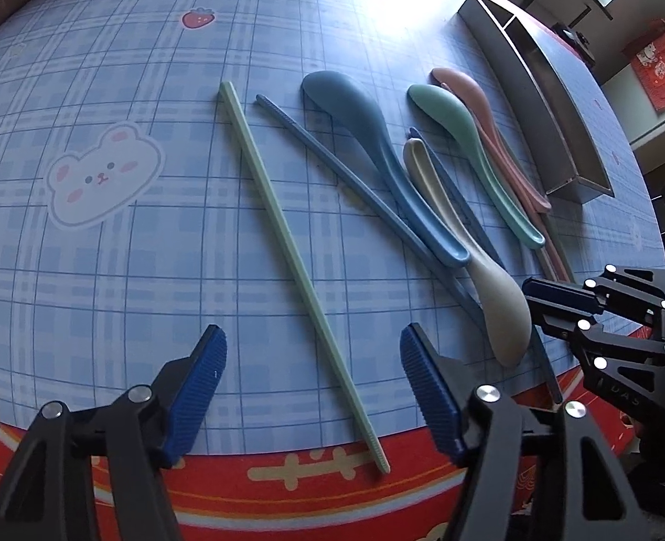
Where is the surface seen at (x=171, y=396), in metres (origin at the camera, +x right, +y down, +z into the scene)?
(-0.041, 0.033, 0.072)

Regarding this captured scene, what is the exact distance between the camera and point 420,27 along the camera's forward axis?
24.7 centimetres

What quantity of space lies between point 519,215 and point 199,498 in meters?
0.26

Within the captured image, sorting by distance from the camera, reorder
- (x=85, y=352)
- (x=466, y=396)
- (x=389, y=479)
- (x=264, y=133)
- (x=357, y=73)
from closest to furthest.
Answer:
(x=466, y=396) → (x=85, y=352) → (x=389, y=479) → (x=264, y=133) → (x=357, y=73)

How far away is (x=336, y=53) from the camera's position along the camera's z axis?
0.20 meters

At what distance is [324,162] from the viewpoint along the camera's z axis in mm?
168

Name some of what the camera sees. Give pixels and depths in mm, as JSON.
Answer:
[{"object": "pale green chopstick", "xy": [283, 239], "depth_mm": 149}]

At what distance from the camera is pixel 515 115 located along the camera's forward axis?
256mm

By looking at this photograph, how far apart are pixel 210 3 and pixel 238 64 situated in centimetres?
8.5

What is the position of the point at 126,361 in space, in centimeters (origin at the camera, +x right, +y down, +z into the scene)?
(-8.8, 4.1, 11.5)

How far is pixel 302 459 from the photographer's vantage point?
5.14 inches

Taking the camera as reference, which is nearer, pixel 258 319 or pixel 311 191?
pixel 258 319

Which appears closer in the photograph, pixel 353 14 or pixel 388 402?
pixel 388 402

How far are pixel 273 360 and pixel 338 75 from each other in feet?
0.53

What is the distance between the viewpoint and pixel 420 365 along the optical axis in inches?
3.75

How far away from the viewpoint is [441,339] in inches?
6.60

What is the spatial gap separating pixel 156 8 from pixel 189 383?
25.9 centimetres

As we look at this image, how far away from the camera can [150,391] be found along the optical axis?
0.07 meters
